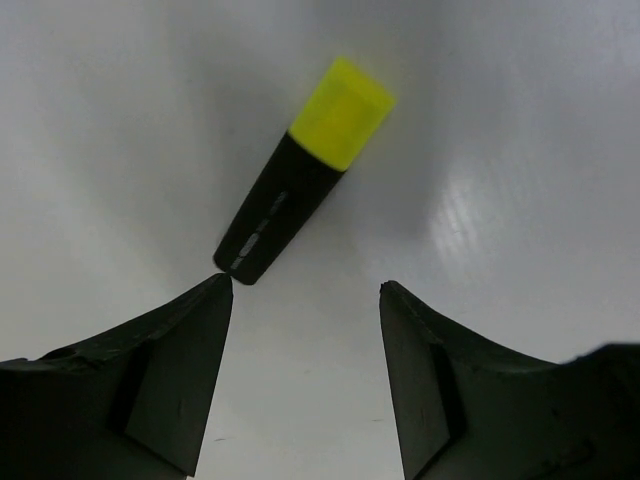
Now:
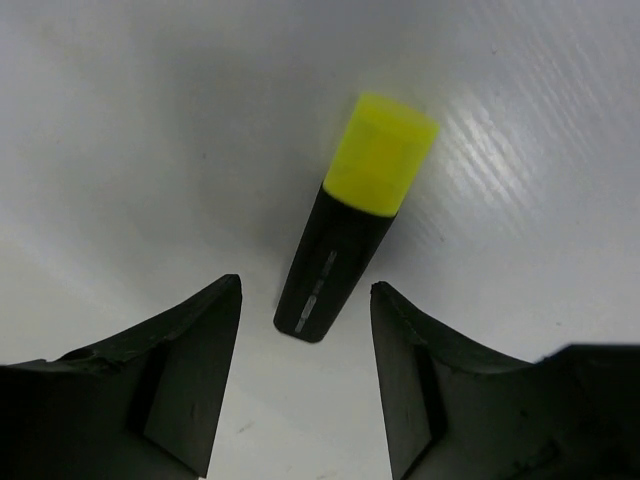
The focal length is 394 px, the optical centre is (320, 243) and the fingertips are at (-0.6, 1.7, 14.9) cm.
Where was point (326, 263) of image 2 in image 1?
[275, 203]
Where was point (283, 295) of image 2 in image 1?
[228, 231]
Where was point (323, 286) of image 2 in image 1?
[267, 225]
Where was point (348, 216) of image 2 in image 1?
[306, 161]
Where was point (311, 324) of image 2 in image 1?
[249, 264]
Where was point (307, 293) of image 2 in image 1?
[251, 230]
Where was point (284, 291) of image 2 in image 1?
[230, 228]
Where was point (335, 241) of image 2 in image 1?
[288, 182]
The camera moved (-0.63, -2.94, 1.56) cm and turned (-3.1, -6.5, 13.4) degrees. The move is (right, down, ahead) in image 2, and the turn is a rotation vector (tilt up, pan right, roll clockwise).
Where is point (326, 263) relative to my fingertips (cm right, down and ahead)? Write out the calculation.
In image 1: (275, 203)
Lens distortion: small
Without the rotation = (275, 203) rotated by (3.1, 6.5, -13.4) degrees = (309, 188)
Disparity in y = 188 − 263 = -75 px
Pixels from centre = 188 − 243 = -55 px
Depth = (focal length × move down − pixels from centre × move ahead) ÷ disparity = (394 × (-2.94) − (-55) × 1.56) ÷ (-75) = (-1158.36 − (-85.8)) ÷ (-75) = -1072.56 ÷ (-75) = 14.3 cm
Right of the camera = (x − centre x) × depth ÷ focal length = (326 − 320) × 14.3 ÷ 394 = 0.2 cm
Down from the camera = (y − centre y) × depth ÷ focal length = (263 − 243) × 14.3 ÷ 394 = 0.7 cm
From the fingertips = (right, down, depth) − fingertips = (0.2, 0.7, 14.3) − (-0.6, 1.7, 14.9) = (0.8, -1.0, -0.6) cm
Would the fingertips close on that exact spot? maybe
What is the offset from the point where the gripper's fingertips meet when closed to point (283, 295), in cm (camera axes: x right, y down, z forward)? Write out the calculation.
In image 1: (228, 231)
Lens distortion: small
Without the rotation = (228, 231) rotated by (3.1, 6.5, -13.4) degrees = (271, 226)
Disparity in y = 226 − 295 = -69 px
Pixels from centre = 226 − 243 = -17 px
Depth = (focal length × move down − pixels from centre × move ahead) ÷ disparity = (394 × (-2.94) − (-17) × 1.56) ÷ (-69) = (-1158.36 − (-26.52)) ÷ (-69) = -1131.84 ÷ (-69) = 16.4 cm
Right of the camera = (x − centre x) × depth ÷ focal length = (283 − 320) × 16.4 ÷ 394 = -1.5 cm
Down from the camera = (y − centre y) × depth ÷ focal length = (295 − 243) × 16.4 ÷ 394 = 2.2 cm
From the fingertips = (right, down, depth) − fingertips = (-1.5, 2.2, 16.4) − (-0.6, 1.7, 14.9) = (-0.9, 0.5, 1.5) cm
Would the fingertips close on that exact spot? maybe
